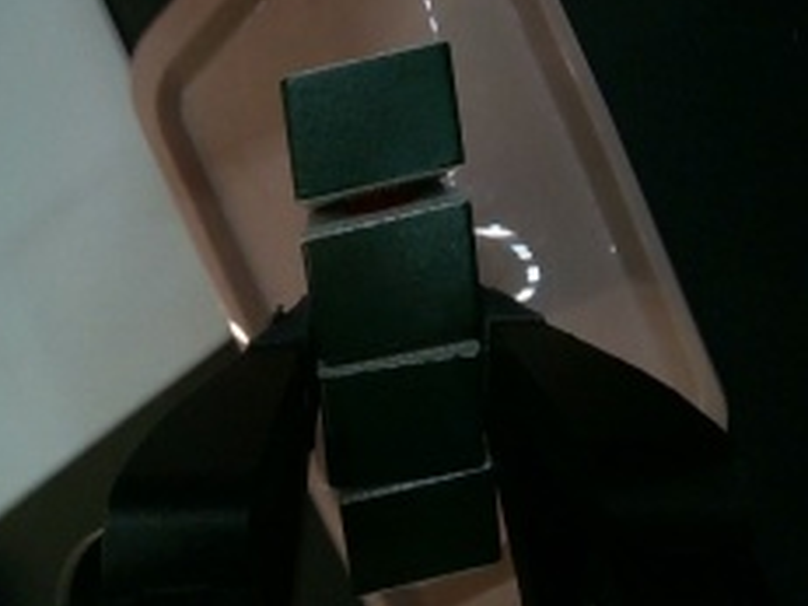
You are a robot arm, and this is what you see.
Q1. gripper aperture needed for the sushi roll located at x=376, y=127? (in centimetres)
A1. 3.1 centimetres

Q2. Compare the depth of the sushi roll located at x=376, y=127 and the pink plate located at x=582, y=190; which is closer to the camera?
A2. the sushi roll

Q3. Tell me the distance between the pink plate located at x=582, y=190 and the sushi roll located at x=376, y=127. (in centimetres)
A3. 14.9 centimetres

